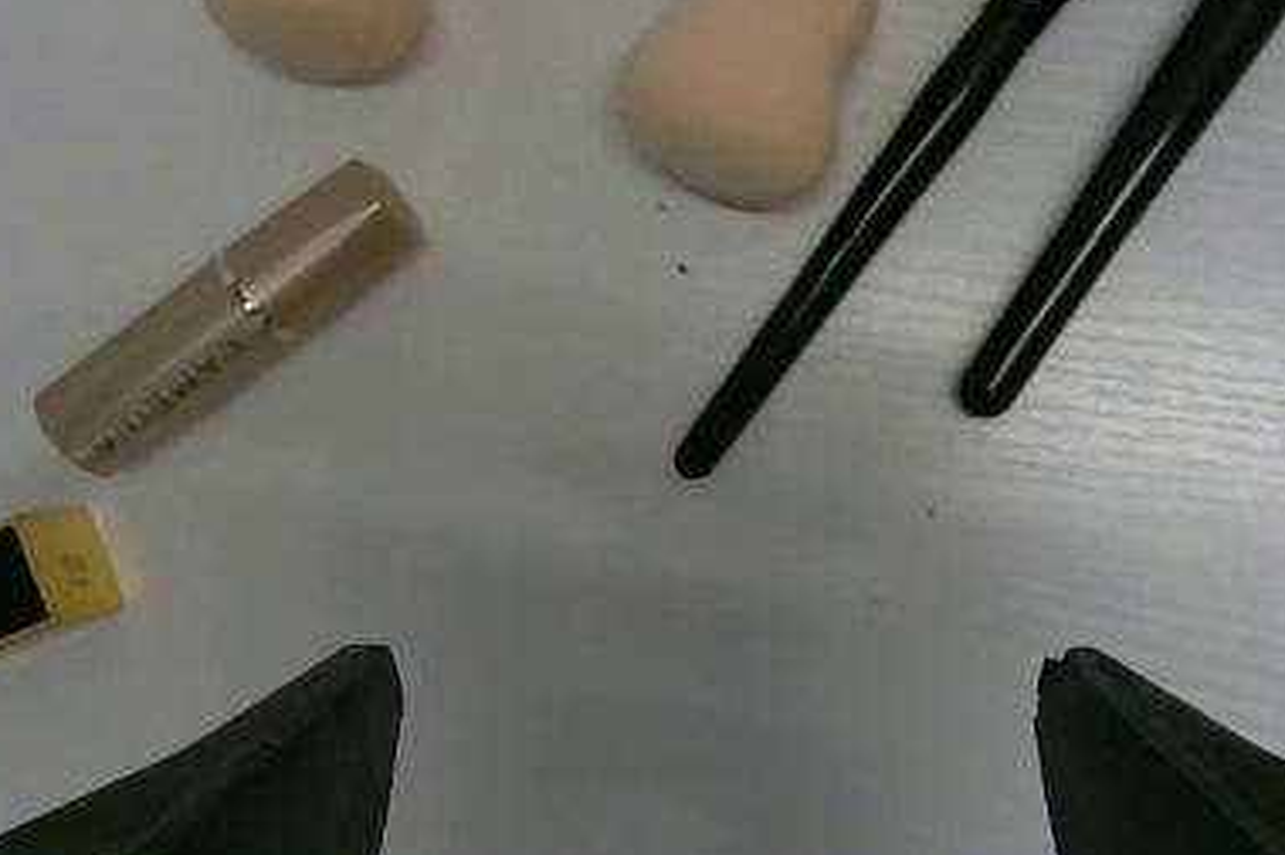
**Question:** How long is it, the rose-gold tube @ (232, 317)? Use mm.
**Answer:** 83

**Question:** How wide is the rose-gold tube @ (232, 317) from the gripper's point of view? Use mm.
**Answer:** 21

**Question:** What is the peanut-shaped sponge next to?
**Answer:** The peanut-shaped sponge is next to a long, thin handle.

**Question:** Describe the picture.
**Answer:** A gripper's two dark fingers hover over a pale surface holding a shiny tube, two beige sponges, two long handles and part of a small yellow and black item.

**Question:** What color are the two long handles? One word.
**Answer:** Black

